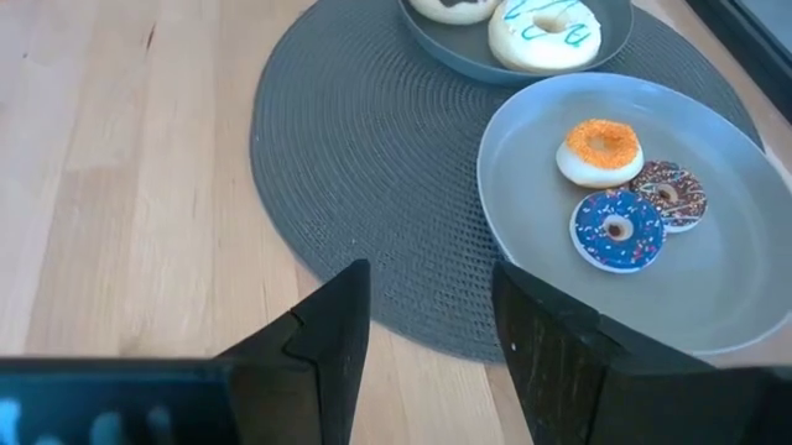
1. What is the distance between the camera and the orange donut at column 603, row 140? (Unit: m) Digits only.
0.249
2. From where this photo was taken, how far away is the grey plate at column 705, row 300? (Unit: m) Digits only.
0.225
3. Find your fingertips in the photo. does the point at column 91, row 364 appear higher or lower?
lower
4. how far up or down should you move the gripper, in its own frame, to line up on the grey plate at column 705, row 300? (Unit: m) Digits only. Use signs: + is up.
-0.066
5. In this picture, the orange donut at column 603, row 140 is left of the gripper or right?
right
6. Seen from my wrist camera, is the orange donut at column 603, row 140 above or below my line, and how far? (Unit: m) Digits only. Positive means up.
0.016
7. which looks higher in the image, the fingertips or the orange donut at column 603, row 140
the orange donut at column 603, row 140
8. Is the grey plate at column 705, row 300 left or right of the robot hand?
right
